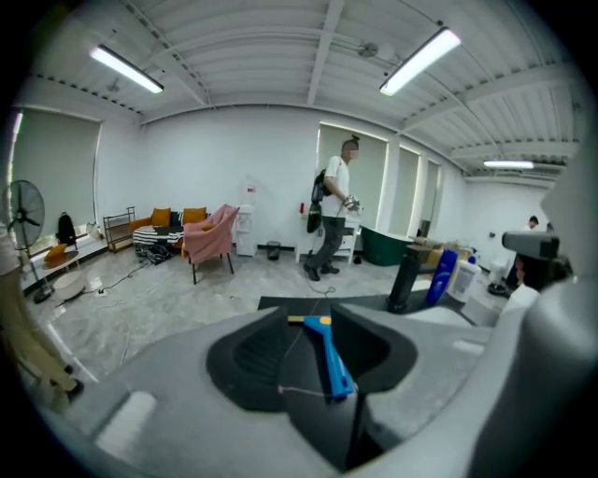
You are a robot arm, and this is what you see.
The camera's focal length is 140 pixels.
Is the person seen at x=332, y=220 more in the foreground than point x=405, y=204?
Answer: yep
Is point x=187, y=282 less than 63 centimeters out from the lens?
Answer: nope
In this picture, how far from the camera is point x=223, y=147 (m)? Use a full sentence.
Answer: Point x=223, y=147 has a depth from the camera of 1.944 meters.
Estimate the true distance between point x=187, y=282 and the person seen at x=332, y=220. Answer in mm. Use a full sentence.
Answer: Point x=187, y=282 and the person seen at x=332, y=220 are 1790 millimeters apart.
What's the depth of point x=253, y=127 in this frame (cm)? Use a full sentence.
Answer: Looking through the camera, point x=253, y=127 is about 191.7 centimeters away.
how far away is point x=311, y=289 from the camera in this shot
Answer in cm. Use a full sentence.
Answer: The depth of point x=311, y=289 is 154.2 centimeters.
